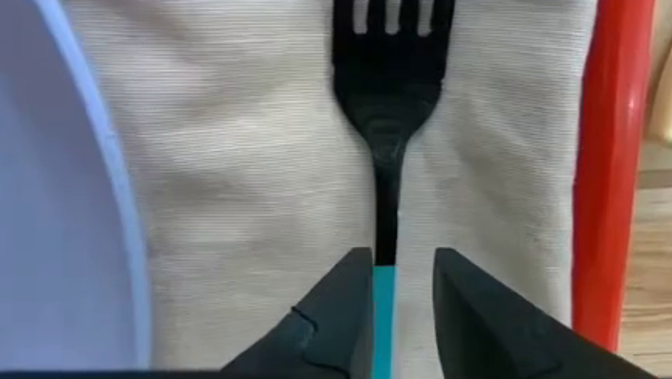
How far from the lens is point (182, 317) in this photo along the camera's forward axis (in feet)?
0.377

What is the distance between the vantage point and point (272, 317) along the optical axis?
4.62 inches

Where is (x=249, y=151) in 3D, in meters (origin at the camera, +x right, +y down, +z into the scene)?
(-0.018, -0.008, 0.105)

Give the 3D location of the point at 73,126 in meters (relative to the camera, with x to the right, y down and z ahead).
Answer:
(-0.052, -0.013, 0.103)

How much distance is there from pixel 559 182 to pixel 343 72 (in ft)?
0.171

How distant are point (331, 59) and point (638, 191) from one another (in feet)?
0.303

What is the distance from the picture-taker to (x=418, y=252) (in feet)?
0.373

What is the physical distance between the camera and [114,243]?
10.9 centimetres

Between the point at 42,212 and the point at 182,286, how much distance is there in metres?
0.033

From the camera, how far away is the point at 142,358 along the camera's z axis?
0.379ft

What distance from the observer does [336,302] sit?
0.079m

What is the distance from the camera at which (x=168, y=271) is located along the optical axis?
0.112 m

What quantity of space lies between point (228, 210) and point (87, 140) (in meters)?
0.031

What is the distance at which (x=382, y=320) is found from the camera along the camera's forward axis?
11.4 centimetres
